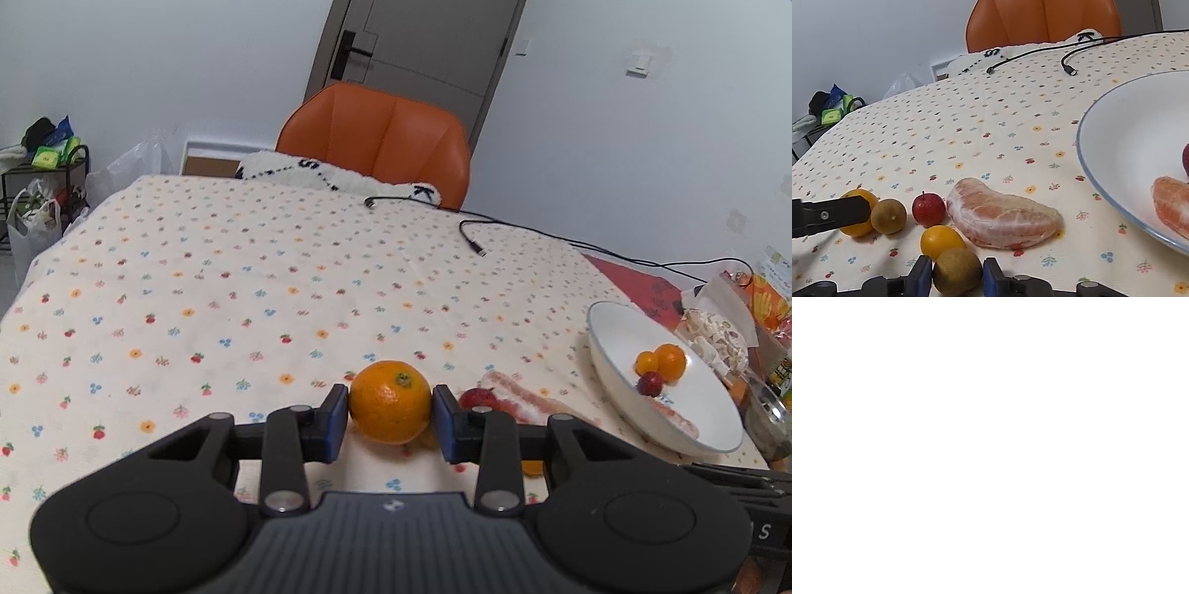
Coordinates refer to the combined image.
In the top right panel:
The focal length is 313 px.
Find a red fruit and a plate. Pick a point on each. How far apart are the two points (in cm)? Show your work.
Red fruit: pixel (929, 209), depth ≈ 21.7 cm
Plate: pixel (1138, 97), depth ≈ 20.9 cm
Gap in the image plane ≈ 18.3 cm
Depth gap = 21.7 - 20.9 = 0.8 cm
Total distance = √(gap in the image plane² + depth gap²) = √(18.3² + 0.8²) = 18.3 cm
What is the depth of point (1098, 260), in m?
0.15
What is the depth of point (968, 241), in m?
0.20
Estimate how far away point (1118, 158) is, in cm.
18.4
